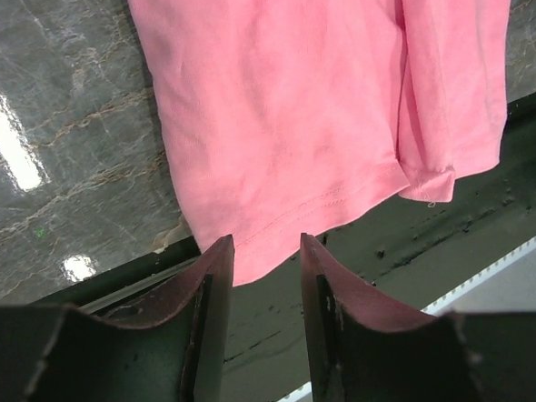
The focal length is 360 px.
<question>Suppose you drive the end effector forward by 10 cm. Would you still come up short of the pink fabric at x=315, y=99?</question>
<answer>Nope.</answer>
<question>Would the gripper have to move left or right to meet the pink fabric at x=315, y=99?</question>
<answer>right</answer>
